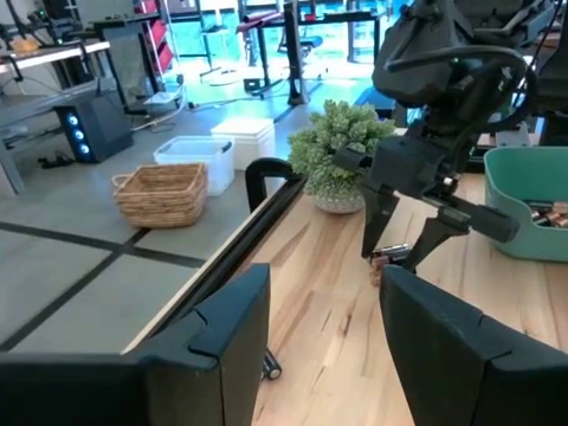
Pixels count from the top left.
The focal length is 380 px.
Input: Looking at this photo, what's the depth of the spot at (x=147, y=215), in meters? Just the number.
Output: 2.14
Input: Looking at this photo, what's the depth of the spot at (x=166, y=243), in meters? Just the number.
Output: 2.04
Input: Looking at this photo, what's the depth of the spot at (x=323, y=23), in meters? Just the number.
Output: 4.29
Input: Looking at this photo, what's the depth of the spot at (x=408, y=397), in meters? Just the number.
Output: 0.09
